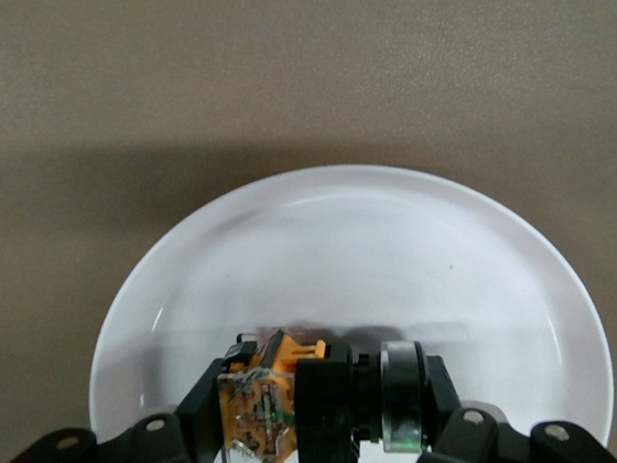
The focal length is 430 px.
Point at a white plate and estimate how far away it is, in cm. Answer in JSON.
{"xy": [364, 255], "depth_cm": 14.9}
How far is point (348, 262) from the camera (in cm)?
15.0
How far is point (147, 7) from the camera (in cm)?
13.5
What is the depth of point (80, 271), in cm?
15.2
